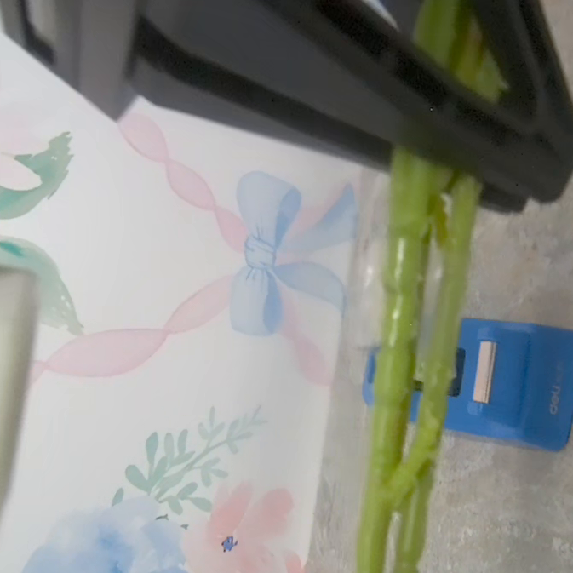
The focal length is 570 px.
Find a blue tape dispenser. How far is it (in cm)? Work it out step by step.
Location: (514, 389)
Endpoints: (504, 442), (525, 324)
Apparent span = sqrt((525 - 504)^2 + (442 - 324)^2) = 120 px
Real span: about 4.9 cm
Depth = focal length * real span / apparent span = 570 * 4.9 / 120 = 23.3 cm
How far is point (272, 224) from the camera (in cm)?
53.2
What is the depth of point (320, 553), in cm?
44.9
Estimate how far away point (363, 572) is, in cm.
9.7
